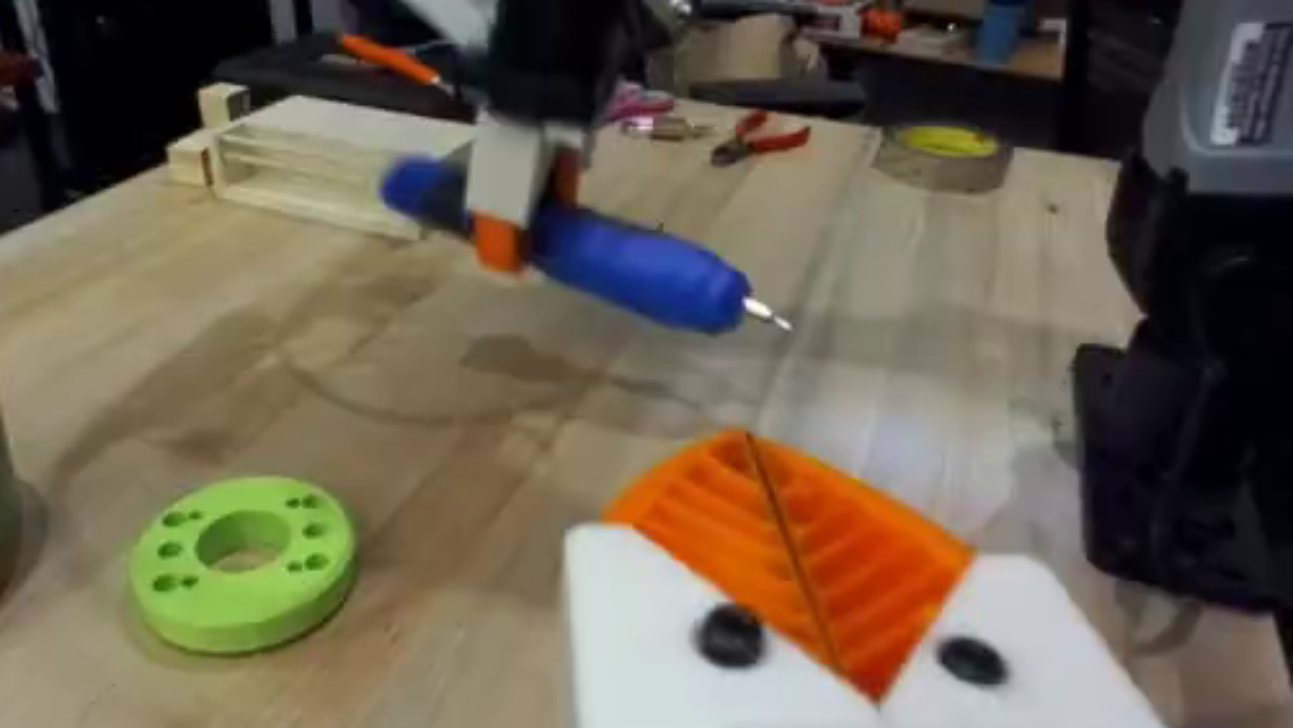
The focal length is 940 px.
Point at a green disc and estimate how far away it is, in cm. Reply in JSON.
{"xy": [246, 553], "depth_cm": 40.1}
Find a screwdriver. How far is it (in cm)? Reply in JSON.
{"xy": [636, 267], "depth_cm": 40.1}
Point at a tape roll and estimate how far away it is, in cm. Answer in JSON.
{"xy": [945, 156], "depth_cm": 77.6}
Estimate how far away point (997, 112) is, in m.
1.92
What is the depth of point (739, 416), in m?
0.50
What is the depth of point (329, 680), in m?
0.35
